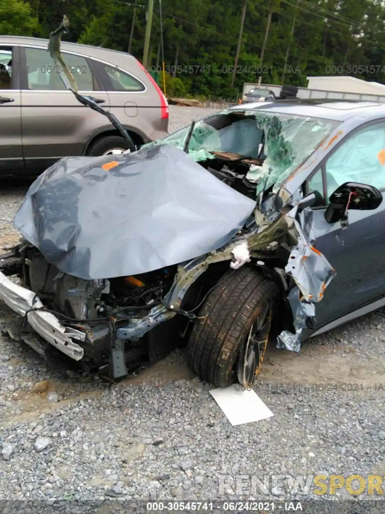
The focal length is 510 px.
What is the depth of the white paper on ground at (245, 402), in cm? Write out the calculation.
Edges: (209, 391), (273, 414)
Physical size ≈ 38.4 cm
Apparent size = √((273 - 209)² + (414 - 391)²) = 68 px
Distance from the camera = focal length · physical size / apparent size = 510 · 38.4 / 68 = 288.0 cm
